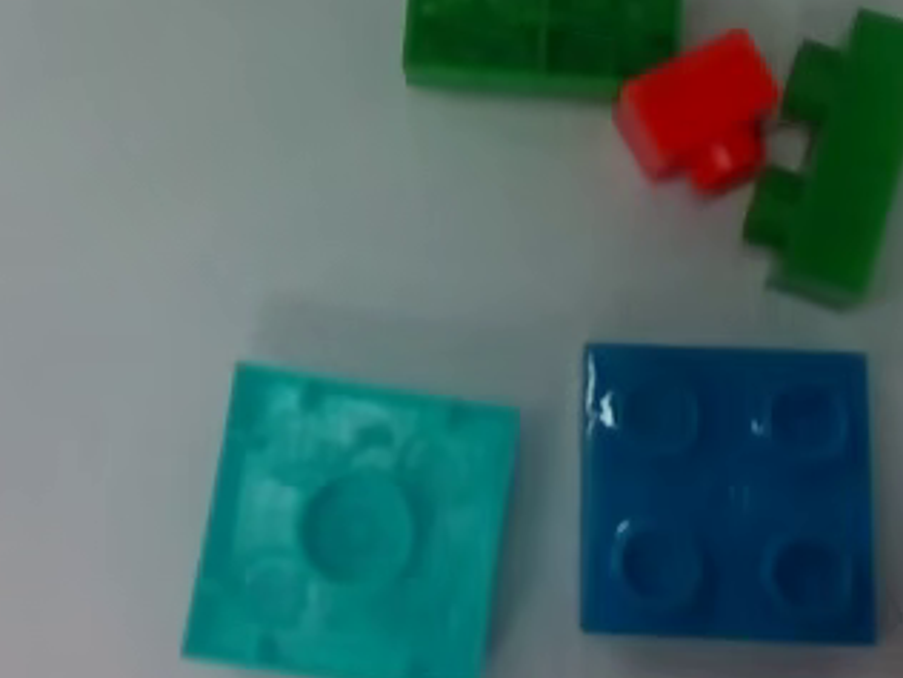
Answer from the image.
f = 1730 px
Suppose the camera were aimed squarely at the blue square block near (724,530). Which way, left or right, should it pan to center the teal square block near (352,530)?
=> left
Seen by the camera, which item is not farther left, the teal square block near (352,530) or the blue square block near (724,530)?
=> the blue square block
